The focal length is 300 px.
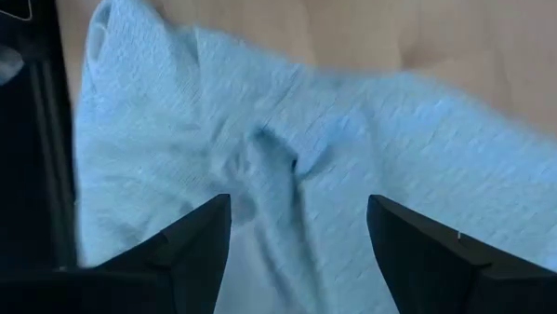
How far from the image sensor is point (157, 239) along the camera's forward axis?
6.9 cm

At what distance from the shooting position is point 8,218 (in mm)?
244

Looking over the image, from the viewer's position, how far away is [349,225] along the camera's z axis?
0.563 ft

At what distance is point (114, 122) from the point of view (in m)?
0.21

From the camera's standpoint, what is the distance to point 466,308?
6.1cm

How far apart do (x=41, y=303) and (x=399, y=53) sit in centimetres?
18.5

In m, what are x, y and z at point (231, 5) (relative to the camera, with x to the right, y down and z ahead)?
(-0.031, -0.099, 0.195)

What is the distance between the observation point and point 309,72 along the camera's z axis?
0.18 metres

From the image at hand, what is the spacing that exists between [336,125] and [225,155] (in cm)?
6.8

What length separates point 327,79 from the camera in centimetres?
18.0

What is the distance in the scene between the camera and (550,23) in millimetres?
155

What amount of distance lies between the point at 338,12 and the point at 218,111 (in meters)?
0.09

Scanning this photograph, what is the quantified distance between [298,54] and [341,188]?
0.281ft

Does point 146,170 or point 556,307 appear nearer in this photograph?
point 556,307

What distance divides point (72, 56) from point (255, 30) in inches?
5.93

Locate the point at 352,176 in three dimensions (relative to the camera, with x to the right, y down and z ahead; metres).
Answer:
(0.042, 0.011, 0.171)

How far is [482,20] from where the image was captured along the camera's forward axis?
0.16 meters

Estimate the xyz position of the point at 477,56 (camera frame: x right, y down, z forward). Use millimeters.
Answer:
(108, -54, 163)

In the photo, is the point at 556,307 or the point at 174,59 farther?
the point at 174,59

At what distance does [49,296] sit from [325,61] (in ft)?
0.57
